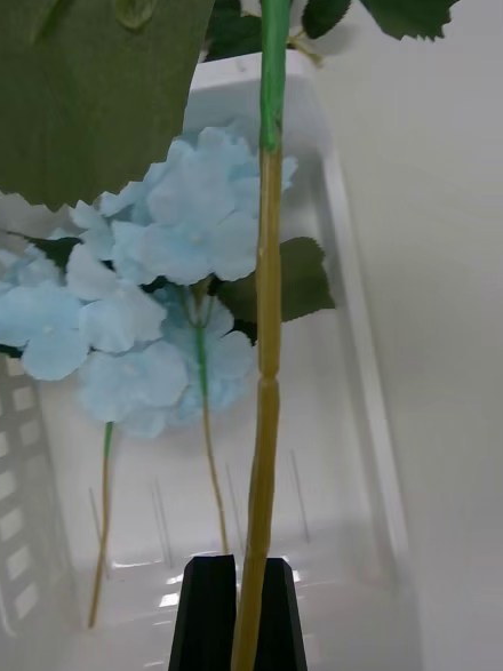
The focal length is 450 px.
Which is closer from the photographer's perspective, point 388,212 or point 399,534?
point 399,534

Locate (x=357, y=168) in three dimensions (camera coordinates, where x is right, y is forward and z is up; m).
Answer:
(0.083, 0.359, 0.132)

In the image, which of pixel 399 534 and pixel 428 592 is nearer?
pixel 399 534

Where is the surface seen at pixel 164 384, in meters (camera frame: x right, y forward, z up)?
(-0.050, 0.257, -0.028)

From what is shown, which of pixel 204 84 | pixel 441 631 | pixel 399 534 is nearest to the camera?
pixel 204 84

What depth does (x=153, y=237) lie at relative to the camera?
9.50 inches

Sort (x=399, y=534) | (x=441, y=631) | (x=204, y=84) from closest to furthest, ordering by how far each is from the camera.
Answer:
(x=204, y=84)
(x=399, y=534)
(x=441, y=631)

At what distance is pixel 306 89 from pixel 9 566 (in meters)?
0.331

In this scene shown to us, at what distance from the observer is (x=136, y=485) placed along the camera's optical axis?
337mm

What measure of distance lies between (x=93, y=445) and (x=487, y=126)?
0.398 m

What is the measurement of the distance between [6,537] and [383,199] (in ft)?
1.171

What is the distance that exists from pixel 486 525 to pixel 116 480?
0.968ft

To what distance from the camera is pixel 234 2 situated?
1.136 ft

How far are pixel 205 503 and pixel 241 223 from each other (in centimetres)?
21.3

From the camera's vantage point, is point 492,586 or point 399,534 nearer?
point 399,534

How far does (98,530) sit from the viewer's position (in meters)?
0.335

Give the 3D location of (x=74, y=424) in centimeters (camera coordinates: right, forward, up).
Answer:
(-13.5, 33.7, -6.8)

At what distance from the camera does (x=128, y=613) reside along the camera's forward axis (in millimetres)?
332

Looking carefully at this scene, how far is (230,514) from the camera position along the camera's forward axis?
339 mm

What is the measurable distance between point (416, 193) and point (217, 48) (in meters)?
0.192

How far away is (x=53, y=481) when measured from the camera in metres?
0.331

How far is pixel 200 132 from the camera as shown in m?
0.261

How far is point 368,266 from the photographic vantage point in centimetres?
35.7
